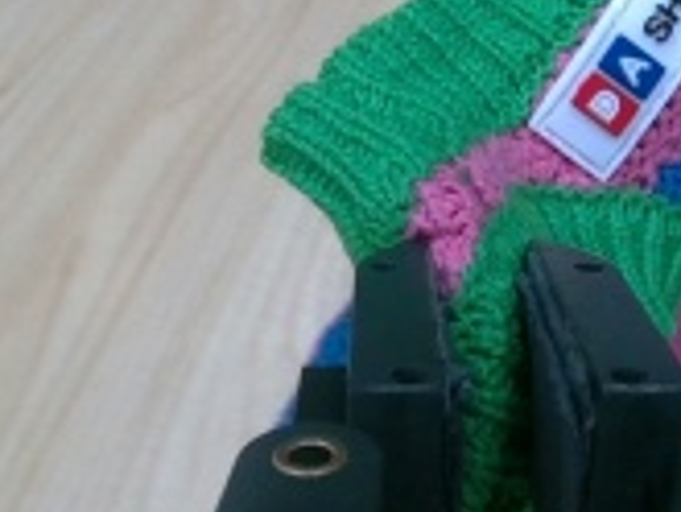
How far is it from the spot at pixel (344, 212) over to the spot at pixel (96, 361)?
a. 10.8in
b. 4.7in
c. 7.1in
b
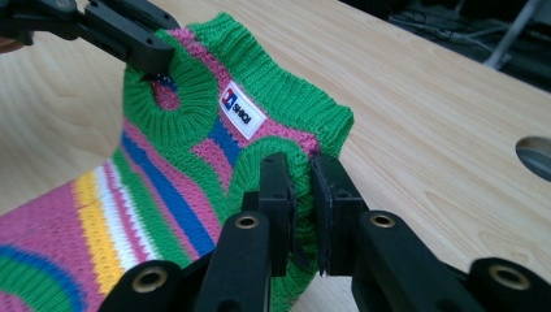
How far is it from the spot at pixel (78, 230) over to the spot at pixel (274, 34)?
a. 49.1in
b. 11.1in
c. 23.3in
b
